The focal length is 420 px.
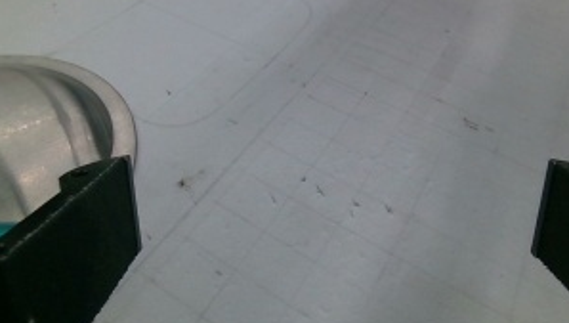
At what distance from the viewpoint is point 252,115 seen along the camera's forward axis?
0.687 ft

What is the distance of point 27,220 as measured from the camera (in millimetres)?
69

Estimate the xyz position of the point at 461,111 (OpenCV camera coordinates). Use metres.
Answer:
(0.096, -0.027, 0.222)

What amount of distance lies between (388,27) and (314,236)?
0.166 m

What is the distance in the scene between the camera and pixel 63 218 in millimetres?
73

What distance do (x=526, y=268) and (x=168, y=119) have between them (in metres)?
0.171

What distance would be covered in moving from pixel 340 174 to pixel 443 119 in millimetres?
71

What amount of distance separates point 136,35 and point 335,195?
0.155 m

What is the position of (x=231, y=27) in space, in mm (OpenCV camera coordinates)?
(-33, -83, 257)

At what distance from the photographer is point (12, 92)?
0.206m

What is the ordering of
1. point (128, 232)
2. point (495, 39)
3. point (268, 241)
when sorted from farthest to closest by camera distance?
point (495, 39), point (268, 241), point (128, 232)

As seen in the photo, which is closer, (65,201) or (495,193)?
(65,201)

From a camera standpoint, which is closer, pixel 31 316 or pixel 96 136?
pixel 31 316

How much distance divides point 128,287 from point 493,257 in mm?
142

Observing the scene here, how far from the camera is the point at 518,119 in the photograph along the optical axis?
0.221 m

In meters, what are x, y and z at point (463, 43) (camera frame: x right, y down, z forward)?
(0.116, -0.077, 0.264)

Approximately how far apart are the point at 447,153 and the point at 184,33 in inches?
6.53

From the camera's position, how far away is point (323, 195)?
181 mm

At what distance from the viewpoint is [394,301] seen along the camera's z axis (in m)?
0.154

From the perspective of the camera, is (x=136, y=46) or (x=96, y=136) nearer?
(x=96, y=136)

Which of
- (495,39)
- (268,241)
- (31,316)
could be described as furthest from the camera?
(495,39)

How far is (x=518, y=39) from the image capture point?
10.68 inches

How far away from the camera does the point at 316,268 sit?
0.160 m
